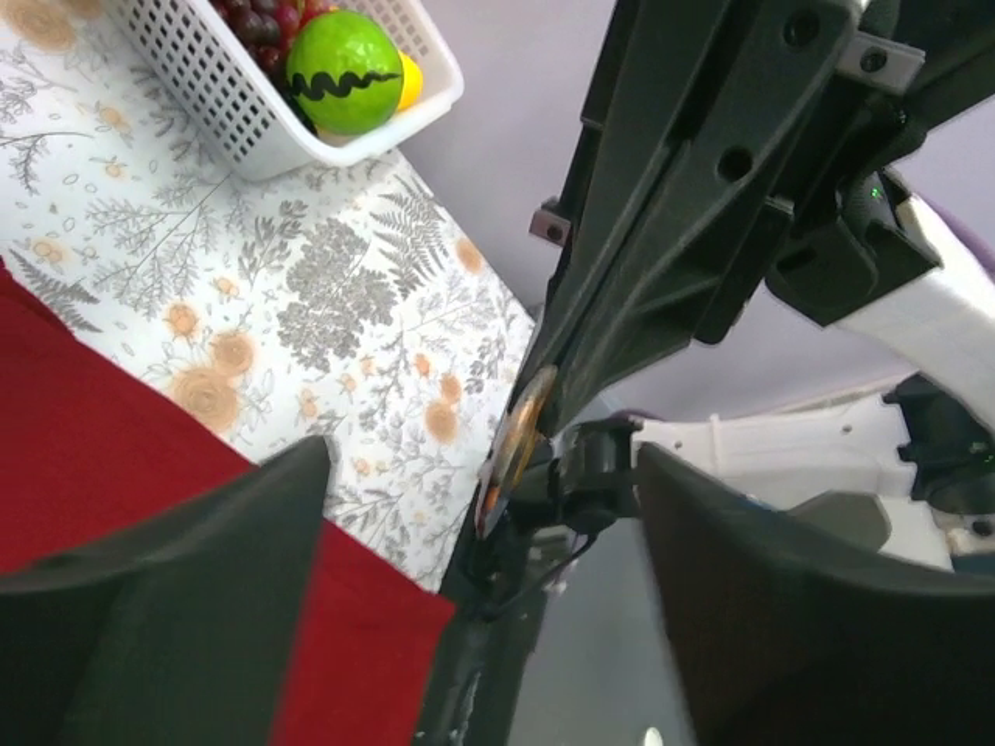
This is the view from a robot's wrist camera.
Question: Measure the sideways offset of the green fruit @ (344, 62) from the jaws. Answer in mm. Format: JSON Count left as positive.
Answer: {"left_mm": 96}

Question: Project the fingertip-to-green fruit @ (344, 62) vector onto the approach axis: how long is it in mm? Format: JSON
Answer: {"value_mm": 345}

